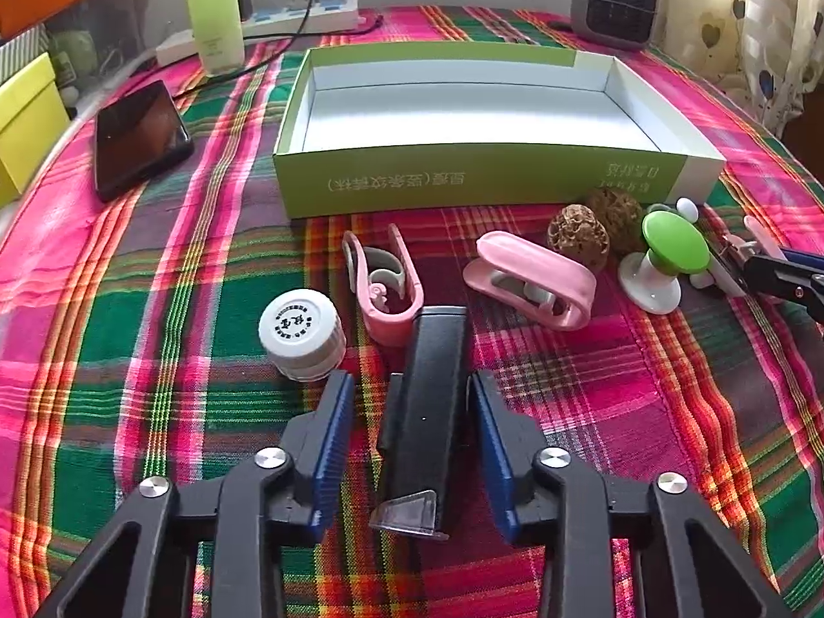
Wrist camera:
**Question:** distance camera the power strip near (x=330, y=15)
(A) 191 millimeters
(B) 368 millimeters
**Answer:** B

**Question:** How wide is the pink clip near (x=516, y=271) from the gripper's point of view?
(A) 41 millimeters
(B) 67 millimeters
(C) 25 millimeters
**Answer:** C

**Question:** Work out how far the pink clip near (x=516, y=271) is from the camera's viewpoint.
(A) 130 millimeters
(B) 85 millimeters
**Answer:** A

